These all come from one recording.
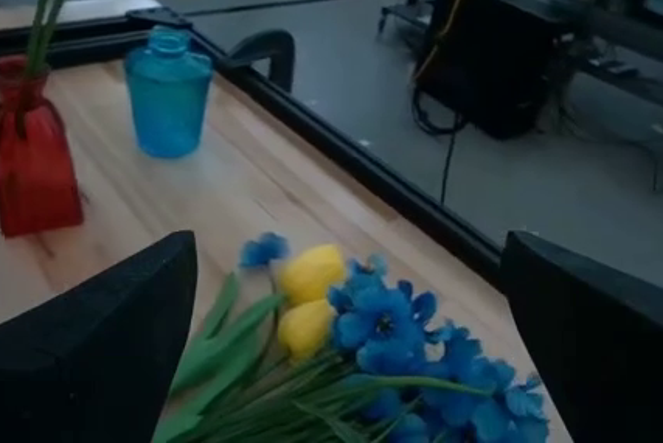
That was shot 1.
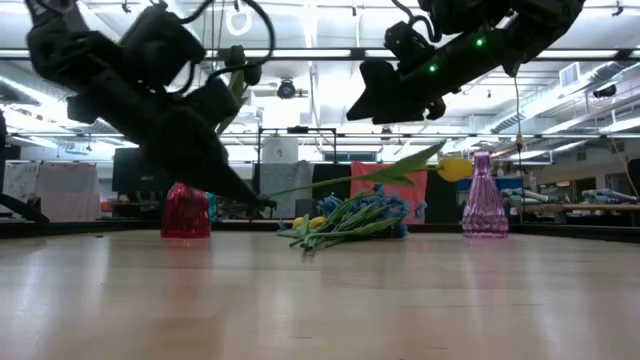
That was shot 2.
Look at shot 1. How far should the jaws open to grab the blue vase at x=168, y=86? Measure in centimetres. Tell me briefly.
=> About 6.1 cm, judging by the image.
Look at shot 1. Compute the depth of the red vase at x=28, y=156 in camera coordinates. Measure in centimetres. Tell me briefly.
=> It's roughly 31.4 cm from the lens.
